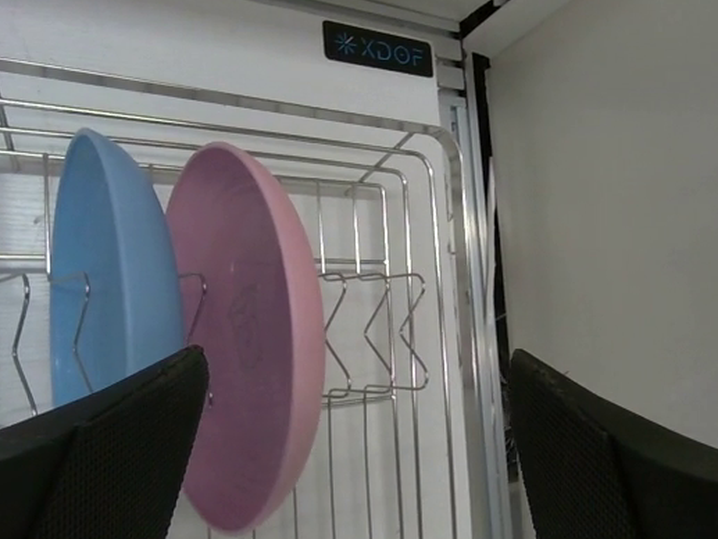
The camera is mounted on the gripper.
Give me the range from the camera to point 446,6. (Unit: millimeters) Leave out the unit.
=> 520
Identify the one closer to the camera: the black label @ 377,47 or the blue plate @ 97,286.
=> blue plate
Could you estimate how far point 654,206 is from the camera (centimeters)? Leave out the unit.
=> 41.9
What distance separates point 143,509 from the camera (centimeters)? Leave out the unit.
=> 10.9
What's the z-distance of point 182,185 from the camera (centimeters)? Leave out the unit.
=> 31.1
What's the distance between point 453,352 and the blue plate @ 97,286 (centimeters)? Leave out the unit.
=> 31.0
